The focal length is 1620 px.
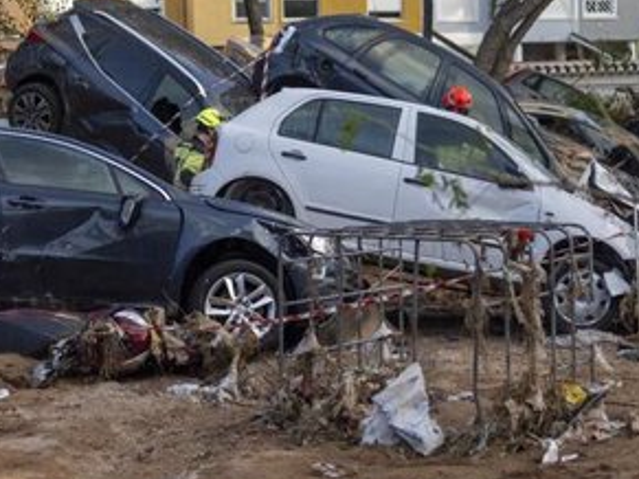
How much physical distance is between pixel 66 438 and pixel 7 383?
1459mm

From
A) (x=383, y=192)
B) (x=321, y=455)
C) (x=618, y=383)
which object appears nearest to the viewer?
(x=321, y=455)

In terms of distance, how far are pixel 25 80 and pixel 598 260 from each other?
6.03 m

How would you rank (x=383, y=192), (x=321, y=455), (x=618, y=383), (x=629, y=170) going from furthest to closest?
(x=629, y=170) → (x=383, y=192) → (x=618, y=383) → (x=321, y=455)

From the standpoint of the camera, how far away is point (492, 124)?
577 inches

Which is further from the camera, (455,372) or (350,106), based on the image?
(350,106)

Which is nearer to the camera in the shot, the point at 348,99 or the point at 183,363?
the point at 183,363

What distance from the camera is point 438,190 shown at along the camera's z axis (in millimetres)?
11916

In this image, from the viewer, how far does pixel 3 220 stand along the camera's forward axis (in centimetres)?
1056

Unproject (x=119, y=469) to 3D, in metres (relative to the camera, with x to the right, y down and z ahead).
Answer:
(-0.95, 1.09, 7.76)

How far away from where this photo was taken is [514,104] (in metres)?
14.9

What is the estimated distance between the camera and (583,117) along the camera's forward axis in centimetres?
1892

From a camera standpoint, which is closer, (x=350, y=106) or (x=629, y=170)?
(x=350, y=106)

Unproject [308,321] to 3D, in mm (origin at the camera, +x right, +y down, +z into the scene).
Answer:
(-58, 439, 8671)

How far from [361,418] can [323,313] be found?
101cm

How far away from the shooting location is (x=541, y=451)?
24.6ft

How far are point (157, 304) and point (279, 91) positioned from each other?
366 cm

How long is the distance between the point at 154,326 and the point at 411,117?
10.9ft

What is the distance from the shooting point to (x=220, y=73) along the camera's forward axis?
15.2 meters

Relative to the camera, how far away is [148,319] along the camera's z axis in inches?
397

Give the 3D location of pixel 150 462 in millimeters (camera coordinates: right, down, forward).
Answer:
(-817, 1077, 7885)

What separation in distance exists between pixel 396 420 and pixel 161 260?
133 inches

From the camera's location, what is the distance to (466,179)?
1216 cm
